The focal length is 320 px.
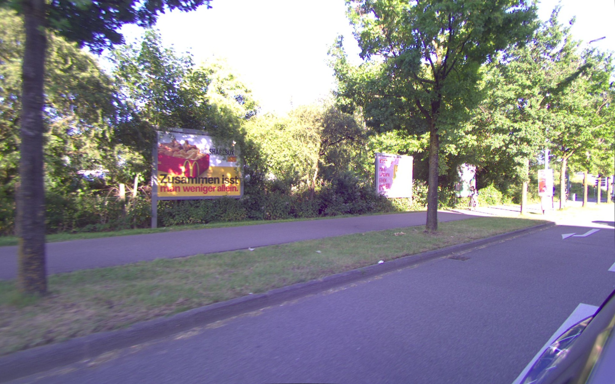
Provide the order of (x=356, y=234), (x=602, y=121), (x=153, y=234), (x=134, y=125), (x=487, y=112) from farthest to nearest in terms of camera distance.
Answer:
(x=602, y=121), (x=487, y=112), (x=134, y=125), (x=356, y=234), (x=153, y=234)

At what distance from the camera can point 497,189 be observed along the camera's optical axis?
96.0ft

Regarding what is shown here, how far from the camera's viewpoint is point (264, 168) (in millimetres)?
14474

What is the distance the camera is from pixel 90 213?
1278cm

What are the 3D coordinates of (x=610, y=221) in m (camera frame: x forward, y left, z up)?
(15.80, -15.28, -1.59)

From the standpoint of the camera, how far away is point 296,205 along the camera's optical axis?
16086mm

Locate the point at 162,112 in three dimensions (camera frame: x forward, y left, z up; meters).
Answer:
(11.25, 4.99, 2.58)

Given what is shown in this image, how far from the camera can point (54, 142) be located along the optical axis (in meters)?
10.5

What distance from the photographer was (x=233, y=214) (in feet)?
45.9

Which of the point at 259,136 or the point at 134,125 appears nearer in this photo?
the point at 134,125

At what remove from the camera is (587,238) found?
34.0 feet

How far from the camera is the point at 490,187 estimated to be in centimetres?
2940

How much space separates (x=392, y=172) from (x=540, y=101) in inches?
345

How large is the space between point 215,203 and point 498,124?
14.3 meters

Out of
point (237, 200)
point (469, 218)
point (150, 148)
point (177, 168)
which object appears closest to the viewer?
point (150, 148)

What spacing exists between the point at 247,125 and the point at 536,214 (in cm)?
1679

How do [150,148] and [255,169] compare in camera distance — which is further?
[255,169]

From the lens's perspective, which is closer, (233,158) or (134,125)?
(134,125)

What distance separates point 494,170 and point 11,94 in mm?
43124

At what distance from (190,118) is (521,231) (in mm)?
14651

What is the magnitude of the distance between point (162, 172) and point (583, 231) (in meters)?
16.2

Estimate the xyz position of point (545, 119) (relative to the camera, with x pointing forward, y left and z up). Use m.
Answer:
(15.11, -11.49, 3.16)

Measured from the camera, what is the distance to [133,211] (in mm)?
12178
